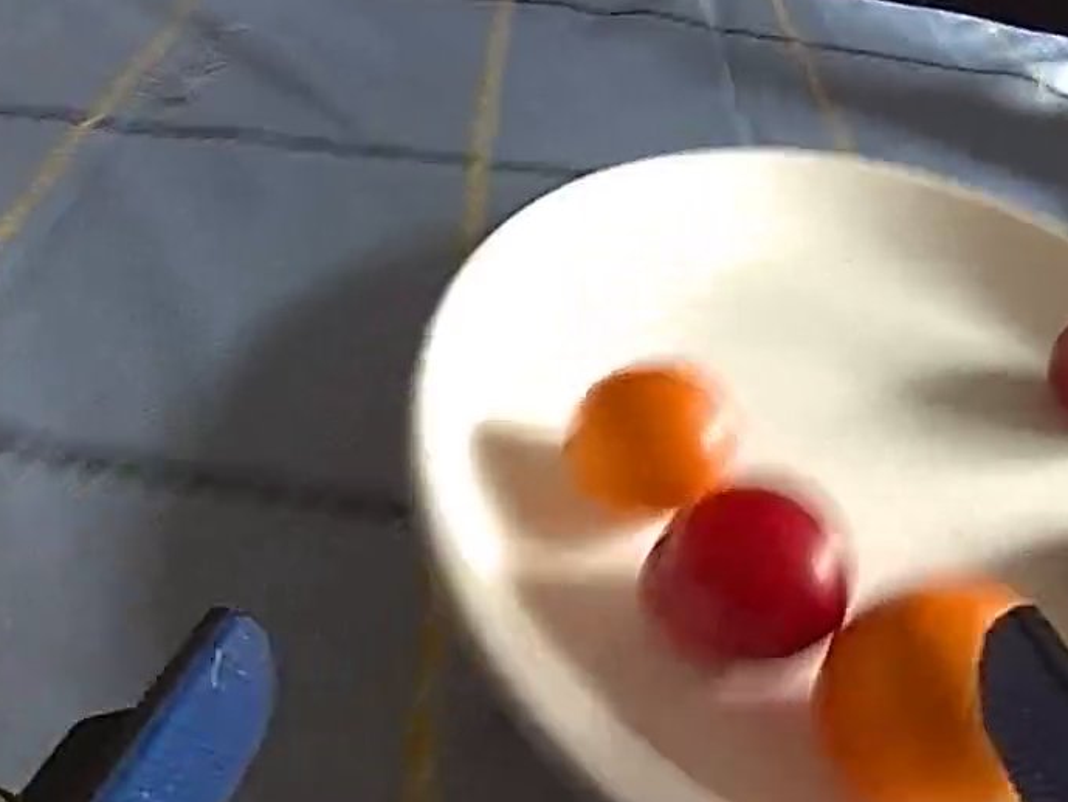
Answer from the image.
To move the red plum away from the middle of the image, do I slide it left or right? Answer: right
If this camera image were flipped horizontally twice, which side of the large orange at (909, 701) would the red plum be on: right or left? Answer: left
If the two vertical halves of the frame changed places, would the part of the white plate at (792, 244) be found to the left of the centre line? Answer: yes
